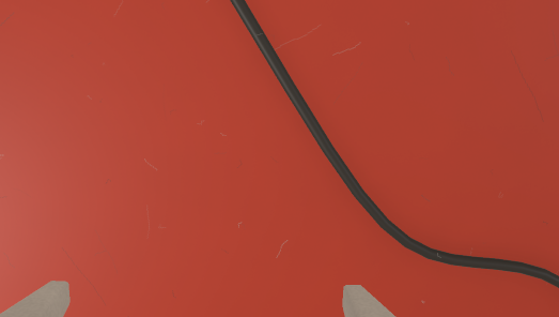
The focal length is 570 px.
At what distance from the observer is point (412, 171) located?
0.820 feet

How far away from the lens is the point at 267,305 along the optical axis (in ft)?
0.870

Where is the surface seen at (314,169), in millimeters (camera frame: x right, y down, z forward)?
(15, 5, 247)

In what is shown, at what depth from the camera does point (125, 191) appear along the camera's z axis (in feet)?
0.806

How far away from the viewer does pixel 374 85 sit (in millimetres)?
238

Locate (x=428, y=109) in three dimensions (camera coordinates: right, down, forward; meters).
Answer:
(0.063, -0.021, 0.242)

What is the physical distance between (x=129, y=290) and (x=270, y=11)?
14.1 cm

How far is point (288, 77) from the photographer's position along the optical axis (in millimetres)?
231

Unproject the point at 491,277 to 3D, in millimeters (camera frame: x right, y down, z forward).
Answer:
(98, 55, 267)

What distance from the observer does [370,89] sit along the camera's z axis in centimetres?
23.9

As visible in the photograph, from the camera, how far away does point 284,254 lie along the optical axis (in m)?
0.258

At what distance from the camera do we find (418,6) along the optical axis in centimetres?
23.0

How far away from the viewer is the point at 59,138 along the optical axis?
0.779 feet
